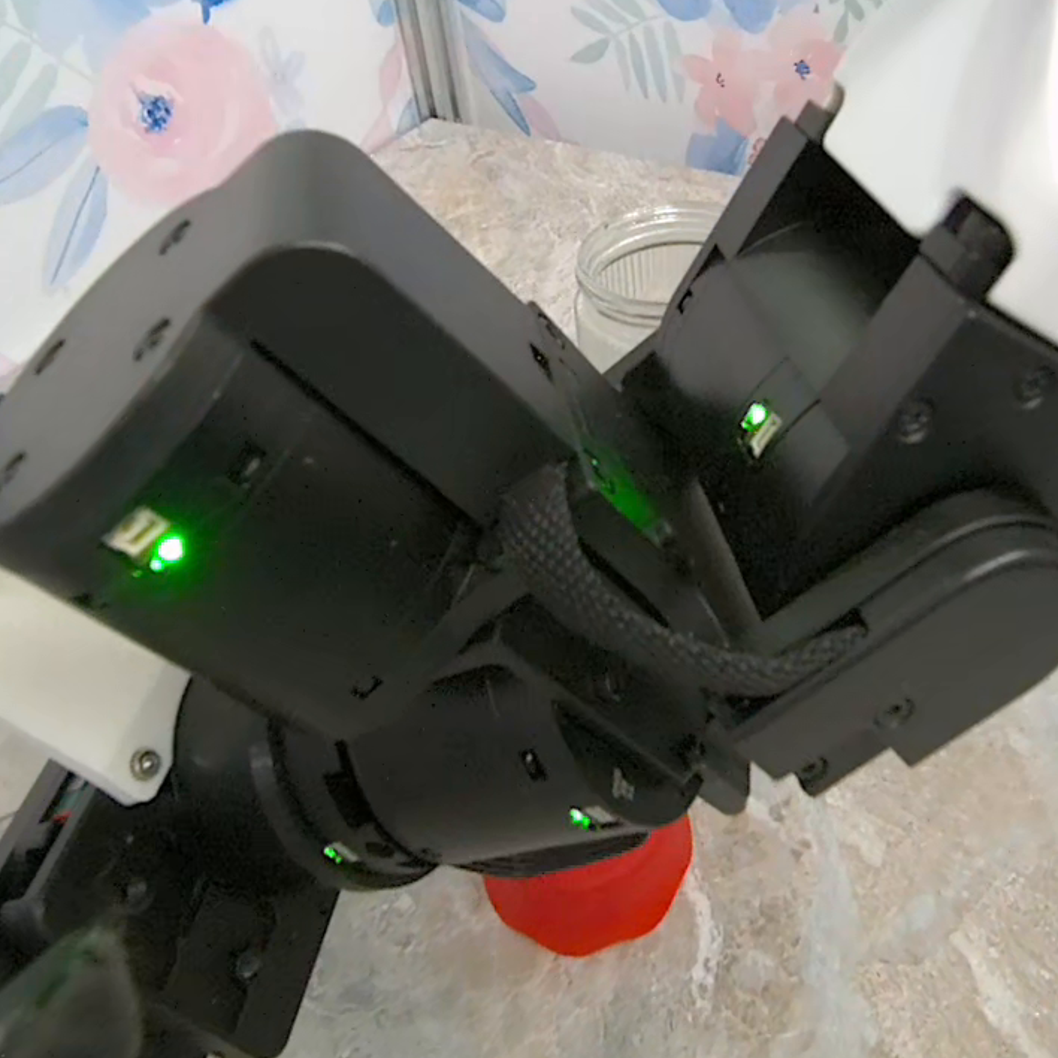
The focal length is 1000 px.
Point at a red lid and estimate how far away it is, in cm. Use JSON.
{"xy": [589, 906], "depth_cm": 30.8}
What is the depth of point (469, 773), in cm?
16.2
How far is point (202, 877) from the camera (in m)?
0.200
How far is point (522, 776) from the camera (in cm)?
15.8
